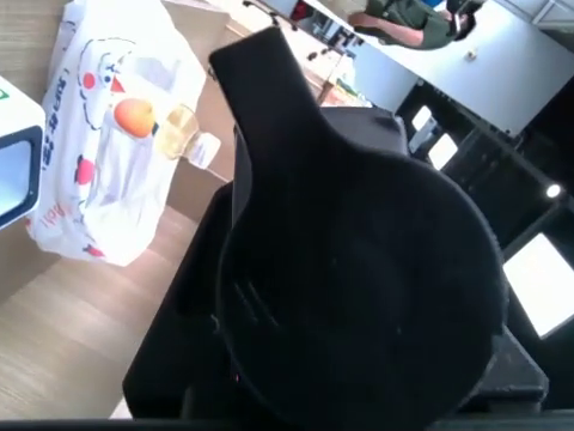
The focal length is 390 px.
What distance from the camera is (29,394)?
497mm

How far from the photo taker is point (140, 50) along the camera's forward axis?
0.377 m

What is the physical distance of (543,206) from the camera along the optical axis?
3400mm

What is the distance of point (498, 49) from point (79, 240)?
416.1 centimetres

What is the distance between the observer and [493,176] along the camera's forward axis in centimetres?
413.4

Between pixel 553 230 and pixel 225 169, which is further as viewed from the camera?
pixel 553 230

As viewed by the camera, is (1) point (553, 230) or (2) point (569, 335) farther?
(1) point (553, 230)

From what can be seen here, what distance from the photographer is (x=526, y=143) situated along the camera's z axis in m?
3.971

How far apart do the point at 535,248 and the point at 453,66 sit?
5.924 feet

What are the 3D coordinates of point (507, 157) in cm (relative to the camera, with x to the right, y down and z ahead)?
(222.1, -58.6, 401.8)

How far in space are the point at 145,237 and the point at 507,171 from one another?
4.213 m

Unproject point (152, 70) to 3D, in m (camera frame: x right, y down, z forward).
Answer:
(-0.176, -0.190, 0.500)

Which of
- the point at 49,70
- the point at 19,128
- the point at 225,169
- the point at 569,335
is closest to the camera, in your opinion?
the point at 19,128

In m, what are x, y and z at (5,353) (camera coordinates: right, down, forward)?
(-0.387, 0.190, 0.514)

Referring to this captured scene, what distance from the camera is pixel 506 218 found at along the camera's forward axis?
371.3 centimetres

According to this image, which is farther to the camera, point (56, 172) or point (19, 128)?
point (56, 172)

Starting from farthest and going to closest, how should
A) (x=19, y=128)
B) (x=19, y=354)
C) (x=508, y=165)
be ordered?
1. (x=508, y=165)
2. (x=19, y=354)
3. (x=19, y=128)

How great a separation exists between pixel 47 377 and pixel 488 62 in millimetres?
4188

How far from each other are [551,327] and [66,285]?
3.098m

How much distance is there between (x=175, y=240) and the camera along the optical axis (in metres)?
0.868

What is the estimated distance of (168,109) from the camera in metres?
0.412

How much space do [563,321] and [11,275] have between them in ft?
10.397

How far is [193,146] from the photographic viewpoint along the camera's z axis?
421 millimetres
